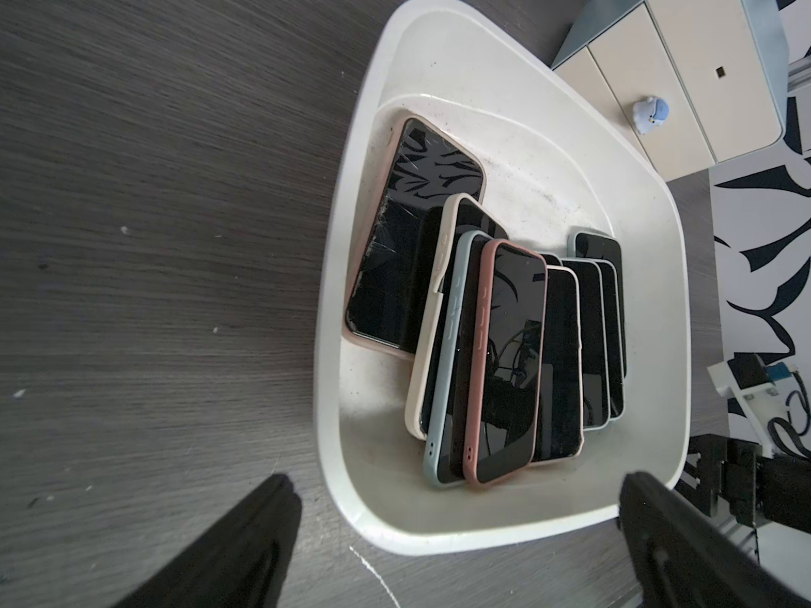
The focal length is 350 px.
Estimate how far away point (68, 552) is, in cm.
14.4
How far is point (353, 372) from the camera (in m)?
0.220
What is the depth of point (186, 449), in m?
0.169
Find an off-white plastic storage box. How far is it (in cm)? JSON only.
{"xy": [569, 177], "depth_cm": 35.1}
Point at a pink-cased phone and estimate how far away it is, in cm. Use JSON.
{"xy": [486, 276], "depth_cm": 21.9}
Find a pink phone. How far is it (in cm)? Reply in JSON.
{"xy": [503, 390], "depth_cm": 22.8}
